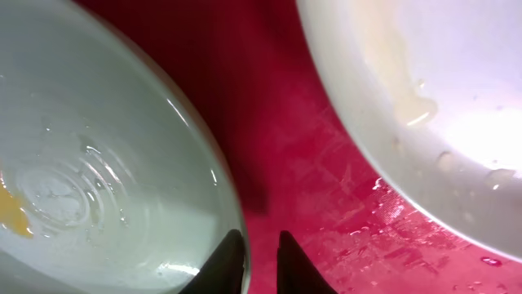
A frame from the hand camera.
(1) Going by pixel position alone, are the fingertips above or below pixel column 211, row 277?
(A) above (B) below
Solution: (A)
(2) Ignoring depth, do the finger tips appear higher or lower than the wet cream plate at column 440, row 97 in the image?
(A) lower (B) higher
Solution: (A)
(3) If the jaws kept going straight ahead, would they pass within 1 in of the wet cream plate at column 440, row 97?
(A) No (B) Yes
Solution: (A)
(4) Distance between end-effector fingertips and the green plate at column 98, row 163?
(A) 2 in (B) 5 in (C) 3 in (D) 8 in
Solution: (C)
